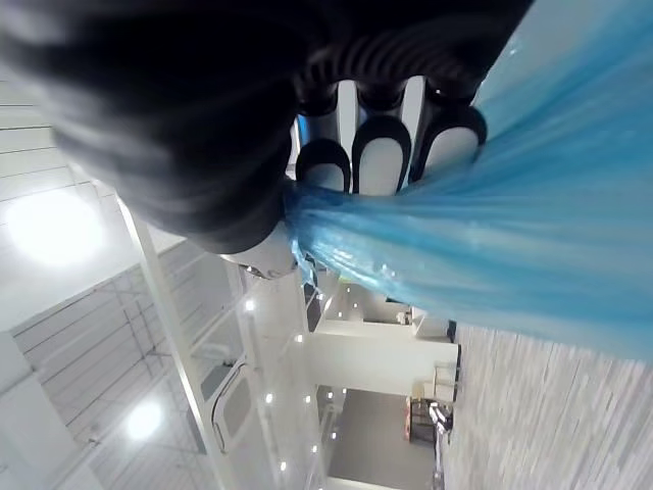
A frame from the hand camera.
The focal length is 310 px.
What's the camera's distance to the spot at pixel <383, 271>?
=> 97 mm
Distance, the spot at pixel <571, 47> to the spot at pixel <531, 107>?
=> 40 mm
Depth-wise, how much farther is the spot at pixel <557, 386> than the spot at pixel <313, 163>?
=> 1453 mm
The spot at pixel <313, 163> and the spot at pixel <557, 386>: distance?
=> 2019 mm
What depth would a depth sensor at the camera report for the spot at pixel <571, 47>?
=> 122 mm
